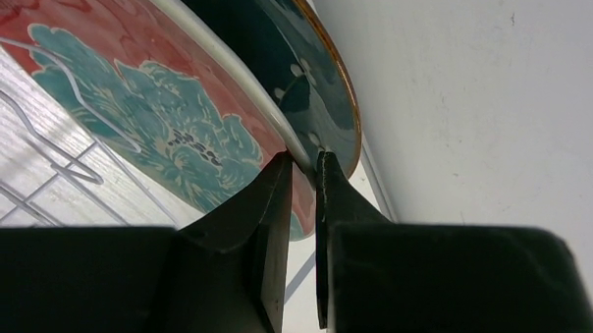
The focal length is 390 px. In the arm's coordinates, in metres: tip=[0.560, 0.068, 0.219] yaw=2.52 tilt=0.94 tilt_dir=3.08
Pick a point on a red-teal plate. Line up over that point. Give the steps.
Red-teal plate: at (118, 73)
Where the gripper would land: (223, 123)
Error right in the picture ≈ -0.014 m
Error up in the picture ≈ 0.012 m
Picture right, in the arm's axes = (cos(yaw), sin(yaw)) = (cos(2.52), sin(2.52)) = (-0.813, 0.582)
Picture up, in the arm's axes = (-sin(yaw), cos(yaw)) = (-0.582, -0.813)
Move = error right × picture right + error up × picture up = -0.014 × (-0.813, 0.582) + 0.012 × (-0.582, -0.813) = (0.004, -0.018) m
New position = tip + move = (0.560, 0.068) + (0.004, -0.018) = (0.564, 0.050) m
Distance to move = √(0.004² + (-0.018)²) = 0.018 m
Lined up before the move (within 0.02 m)? 0.018 < 0.02, so yes
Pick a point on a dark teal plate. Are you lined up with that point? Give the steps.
Dark teal plate: at (246, 5)
Where the gripper would land: (223, 123)
Error right in the picture ≈ -0.006 m (as if seen from straight overhead; perspective puts the point's pixel right of the landing spot)
Error up in the picture ≈ 0.057 m
Picture right, in the arm's axes = (cos(yaw), sin(yaw)) = (cos(2.52), sin(2.52)) = (-0.813, 0.582)
Picture up, in the arm's axes = (-sin(yaw), cos(yaw)) = (-0.582, -0.813)
Move = error right × picture right + error up × picture up = -0.006 × (-0.813, 0.582) + 0.057 × (-0.582, -0.813) = (-0.028, -0.050) m
New position = tip + move = (0.560, 0.068) + (-0.028, -0.050) = (0.532, 0.018) m
Distance to move = √((-0.028)² + (-0.050)²) = 0.057 m
Lined up (within 0.02 m)? 0.057 ≥ 0.02, so no
